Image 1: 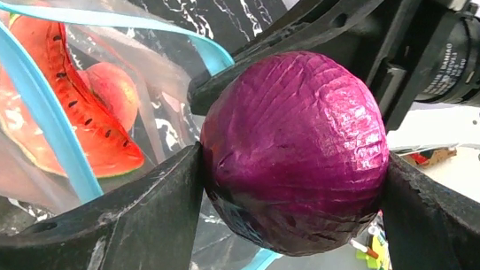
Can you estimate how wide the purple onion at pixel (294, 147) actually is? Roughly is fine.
6 centimetres.
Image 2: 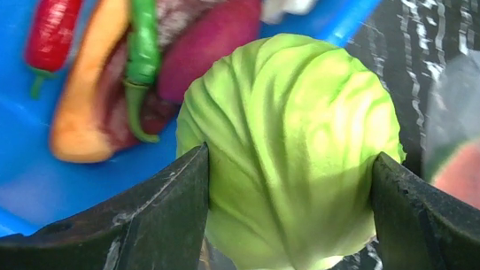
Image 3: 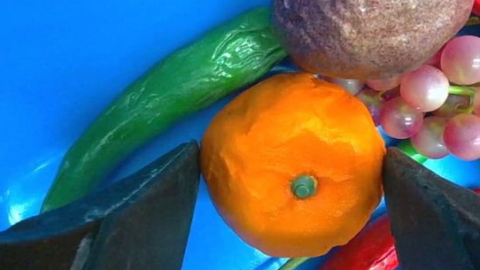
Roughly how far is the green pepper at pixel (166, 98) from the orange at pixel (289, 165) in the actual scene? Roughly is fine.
6 centimetres.
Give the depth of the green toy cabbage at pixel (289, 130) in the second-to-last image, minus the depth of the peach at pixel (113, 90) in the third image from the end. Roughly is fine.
-20 centimetres.
